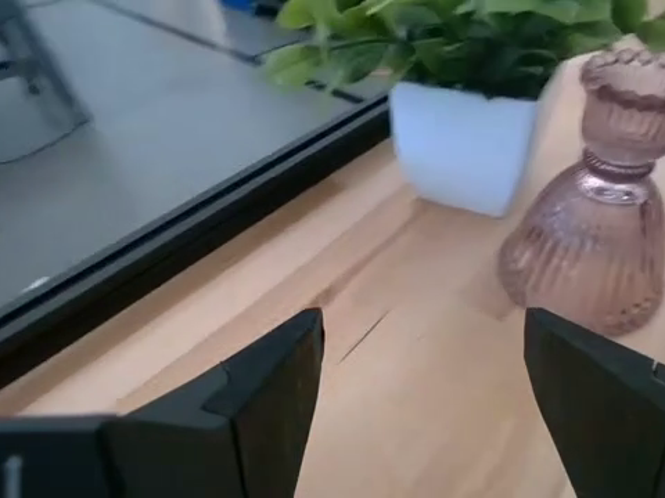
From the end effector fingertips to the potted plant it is 10.6 cm.
